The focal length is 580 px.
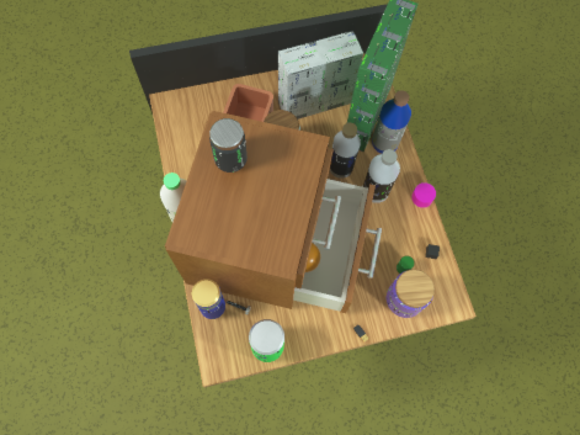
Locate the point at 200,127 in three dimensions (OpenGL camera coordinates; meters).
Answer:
(-0.211, 0.212, -1.366)

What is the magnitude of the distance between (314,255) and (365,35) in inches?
22.14

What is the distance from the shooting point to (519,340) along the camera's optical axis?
1.953 metres

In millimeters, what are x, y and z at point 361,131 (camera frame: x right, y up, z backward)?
(157, 190, -1272)

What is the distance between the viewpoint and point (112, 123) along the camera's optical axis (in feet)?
7.235

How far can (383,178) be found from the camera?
119.0cm

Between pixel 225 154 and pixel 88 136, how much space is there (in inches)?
54.20

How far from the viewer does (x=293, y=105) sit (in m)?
1.311

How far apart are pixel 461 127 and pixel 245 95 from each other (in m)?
1.169

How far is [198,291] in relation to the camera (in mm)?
1094

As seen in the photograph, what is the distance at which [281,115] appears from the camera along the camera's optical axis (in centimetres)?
123.8

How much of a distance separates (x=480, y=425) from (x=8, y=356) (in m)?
1.532

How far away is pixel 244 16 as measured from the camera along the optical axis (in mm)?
2393

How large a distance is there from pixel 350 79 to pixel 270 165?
354 millimetres

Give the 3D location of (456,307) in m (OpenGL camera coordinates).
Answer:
(0.353, -0.190, -1.230)

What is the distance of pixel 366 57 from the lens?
108.0cm

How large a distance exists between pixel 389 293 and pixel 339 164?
0.979 feet

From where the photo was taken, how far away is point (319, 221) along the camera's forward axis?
1277 mm
